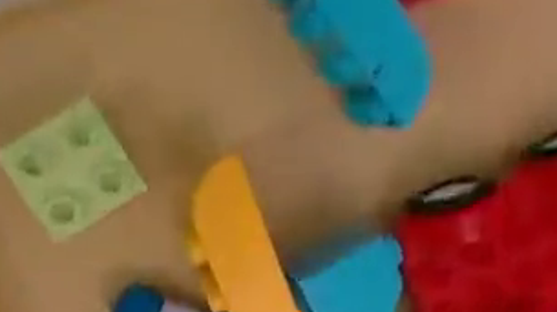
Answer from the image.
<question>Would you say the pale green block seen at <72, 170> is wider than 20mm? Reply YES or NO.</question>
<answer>YES</answer>
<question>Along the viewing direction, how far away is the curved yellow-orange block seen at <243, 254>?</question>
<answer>Roughly 21.2cm.</answer>
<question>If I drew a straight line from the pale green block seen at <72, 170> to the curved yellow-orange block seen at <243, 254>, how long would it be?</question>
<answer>The distance is about 5.7cm.</answer>
